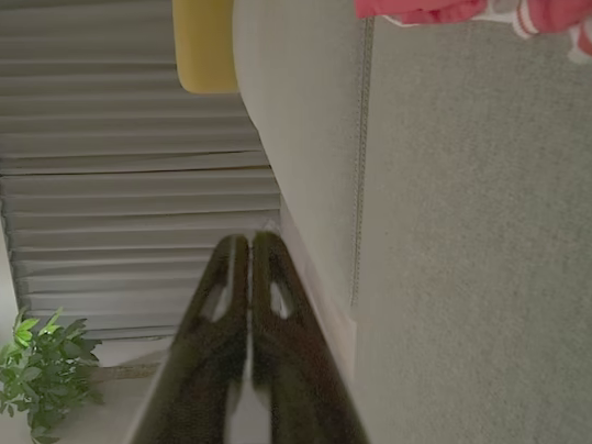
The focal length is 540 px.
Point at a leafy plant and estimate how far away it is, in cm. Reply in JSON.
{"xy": [46, 361], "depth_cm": 334.2}
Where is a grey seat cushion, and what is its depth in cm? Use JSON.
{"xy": [324, 64], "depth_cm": 63.0}
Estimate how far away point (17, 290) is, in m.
4.162
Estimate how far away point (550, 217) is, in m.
0.173
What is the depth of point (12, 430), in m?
3.426
